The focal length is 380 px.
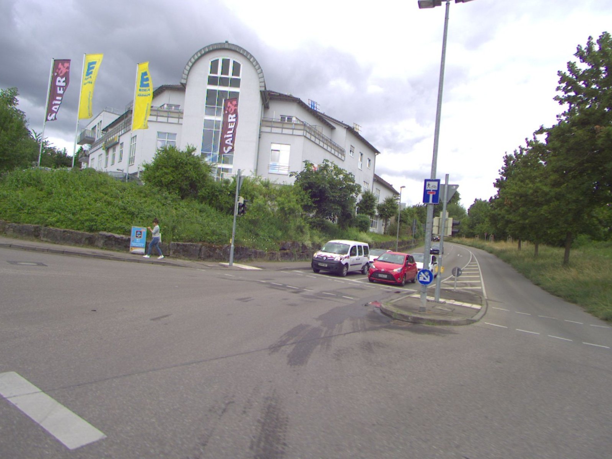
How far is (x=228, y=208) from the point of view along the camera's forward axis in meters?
21.9

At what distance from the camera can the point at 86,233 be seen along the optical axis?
1581 cm

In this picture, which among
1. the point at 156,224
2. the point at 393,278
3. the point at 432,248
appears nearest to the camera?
the point at 156,224

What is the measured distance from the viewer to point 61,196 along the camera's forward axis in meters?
17.4

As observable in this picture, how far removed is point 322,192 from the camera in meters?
30.4

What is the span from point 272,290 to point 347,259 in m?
8.21

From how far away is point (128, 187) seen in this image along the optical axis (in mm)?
19679

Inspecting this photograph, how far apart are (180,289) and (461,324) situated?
6.95 meters

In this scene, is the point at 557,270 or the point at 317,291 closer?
the point at 317,291

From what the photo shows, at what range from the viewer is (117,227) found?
16.9 m

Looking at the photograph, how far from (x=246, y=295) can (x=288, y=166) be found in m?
29.0

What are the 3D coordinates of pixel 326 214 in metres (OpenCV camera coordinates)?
(1.85, -1.32, 33.71)

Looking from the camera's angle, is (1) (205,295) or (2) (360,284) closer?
(1) (205,295)

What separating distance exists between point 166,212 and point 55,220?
4800 millimetres

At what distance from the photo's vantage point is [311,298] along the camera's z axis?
11.0 metres

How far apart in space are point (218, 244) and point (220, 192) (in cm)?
421

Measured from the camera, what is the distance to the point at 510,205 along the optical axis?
31879 millimetres

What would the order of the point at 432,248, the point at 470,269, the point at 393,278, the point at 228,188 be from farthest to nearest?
the point at 432,248 > the point at 470,269 > the point at 228,188 > the point at 393,278

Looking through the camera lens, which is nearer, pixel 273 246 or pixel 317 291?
pixel 317 291

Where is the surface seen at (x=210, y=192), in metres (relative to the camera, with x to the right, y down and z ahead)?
(-5.59, -2.03, 21.98)

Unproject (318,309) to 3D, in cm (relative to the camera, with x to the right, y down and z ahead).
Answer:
(29, 185, 904)

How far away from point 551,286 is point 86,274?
2337 centimetres

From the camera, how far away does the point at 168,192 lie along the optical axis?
69.2 ft
